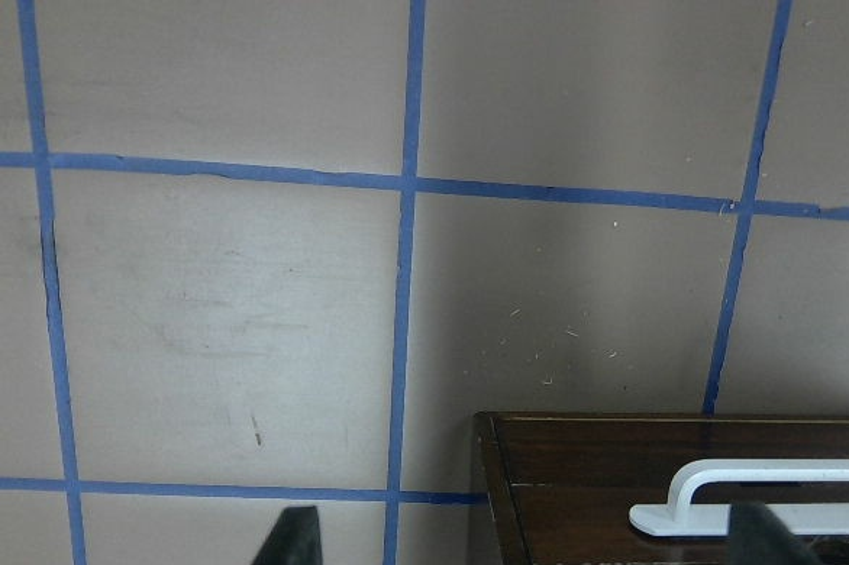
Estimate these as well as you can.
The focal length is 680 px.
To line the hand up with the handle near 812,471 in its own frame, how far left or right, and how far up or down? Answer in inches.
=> right 6.6 in; down 2.9 in
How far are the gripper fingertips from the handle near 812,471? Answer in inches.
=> 10.8 in
